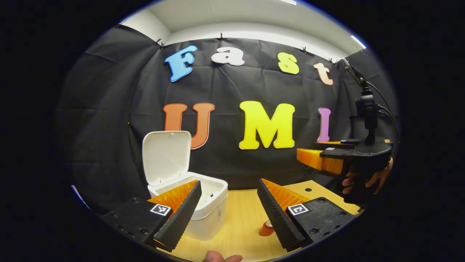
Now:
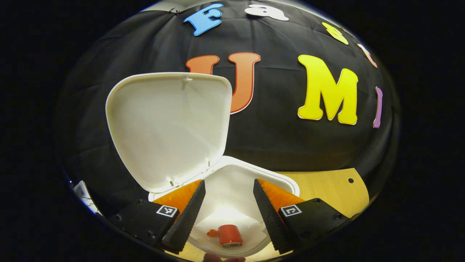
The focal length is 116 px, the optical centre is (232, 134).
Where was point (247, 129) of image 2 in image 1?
[204, 158]
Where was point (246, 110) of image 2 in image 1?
[204, 147]
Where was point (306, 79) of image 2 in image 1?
[245, 121]
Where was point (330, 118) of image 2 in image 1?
[266, 146]
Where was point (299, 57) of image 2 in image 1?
[240, 104]
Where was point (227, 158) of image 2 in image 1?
[190, 172]
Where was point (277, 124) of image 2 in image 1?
[225, 154]
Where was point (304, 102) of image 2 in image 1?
[243, 138]
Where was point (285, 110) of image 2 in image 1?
[230, 144]
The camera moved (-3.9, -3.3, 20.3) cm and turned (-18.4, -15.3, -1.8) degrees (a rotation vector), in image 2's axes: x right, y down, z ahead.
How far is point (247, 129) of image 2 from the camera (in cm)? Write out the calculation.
Match in image 1: (204, 158)
Lens distortion: too large to triangulate
Estimated depth ≈ 43.1 cm
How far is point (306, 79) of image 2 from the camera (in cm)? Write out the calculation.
Match in image 1: (245, 121)
Lens distortion: too large to triangulate
Estimated depth ≈ 30.8 cm
